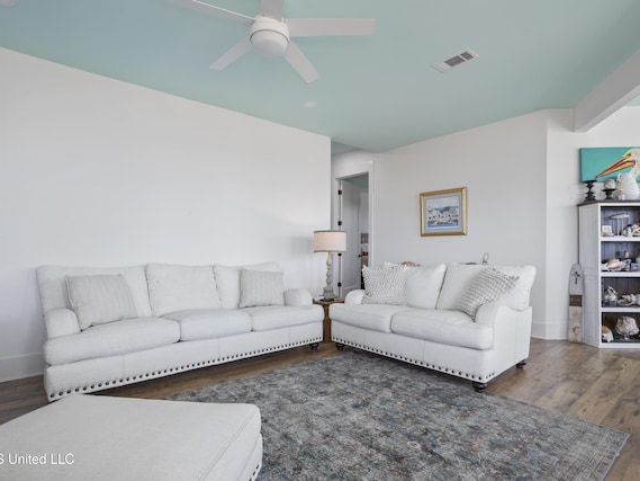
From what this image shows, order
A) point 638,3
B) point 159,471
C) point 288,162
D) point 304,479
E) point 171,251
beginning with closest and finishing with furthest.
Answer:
point 159,471, point 304,479, point 638,3, point 171,251, point 288,162

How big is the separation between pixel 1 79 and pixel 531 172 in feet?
17.5

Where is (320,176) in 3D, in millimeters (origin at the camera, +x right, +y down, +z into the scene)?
(8, -925, 5114)

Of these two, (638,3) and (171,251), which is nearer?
(638,3)

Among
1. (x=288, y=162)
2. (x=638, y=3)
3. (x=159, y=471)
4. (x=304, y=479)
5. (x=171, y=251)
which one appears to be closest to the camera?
(x=159, y=471)

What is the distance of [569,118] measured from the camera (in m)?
4.01

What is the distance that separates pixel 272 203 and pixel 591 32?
3.50 metres

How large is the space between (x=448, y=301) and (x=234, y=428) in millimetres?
2472

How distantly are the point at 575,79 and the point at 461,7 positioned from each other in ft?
5.87

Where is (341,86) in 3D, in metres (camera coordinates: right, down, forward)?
(0.22, -1.53, 3.50)

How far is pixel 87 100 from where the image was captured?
3.37 m

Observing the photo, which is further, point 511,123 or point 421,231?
point 421,231

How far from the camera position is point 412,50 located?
2827 millimetres

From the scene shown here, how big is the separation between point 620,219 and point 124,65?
211 inches

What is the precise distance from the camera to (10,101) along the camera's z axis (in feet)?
9.98

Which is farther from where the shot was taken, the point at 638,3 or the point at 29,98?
the point at 29,98

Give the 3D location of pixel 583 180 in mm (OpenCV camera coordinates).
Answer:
(3044, -688, 3959)

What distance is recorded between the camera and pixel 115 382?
2.53 m

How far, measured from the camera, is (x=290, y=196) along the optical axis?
4.80m

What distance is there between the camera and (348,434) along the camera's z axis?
6.39 ft

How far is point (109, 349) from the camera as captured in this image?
2.48 m

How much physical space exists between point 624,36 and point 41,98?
4753 millimetres

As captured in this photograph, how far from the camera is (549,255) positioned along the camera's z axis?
4048 millimetres
